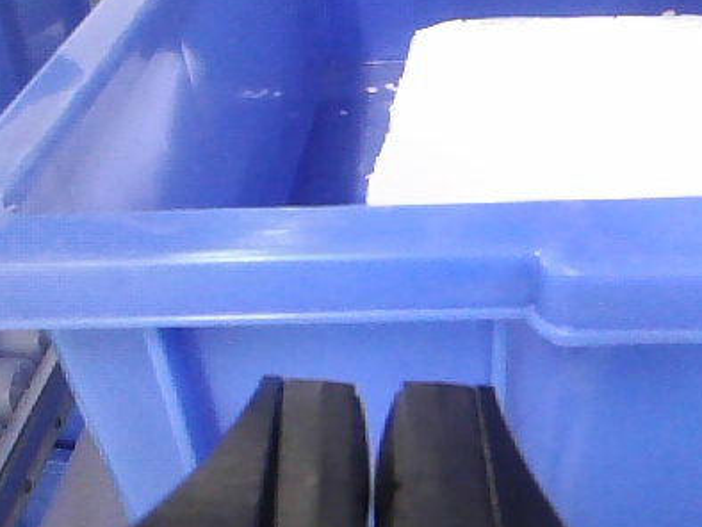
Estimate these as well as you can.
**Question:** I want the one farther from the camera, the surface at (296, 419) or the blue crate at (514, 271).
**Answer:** the blue crate at (514, 271)

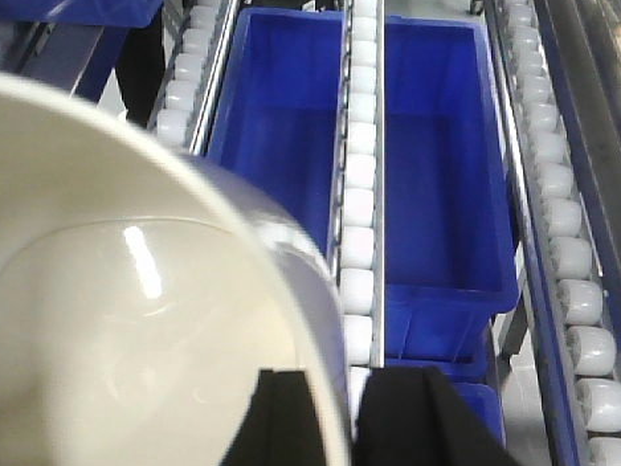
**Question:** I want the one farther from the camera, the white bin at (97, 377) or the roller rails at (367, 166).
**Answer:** the roller rails

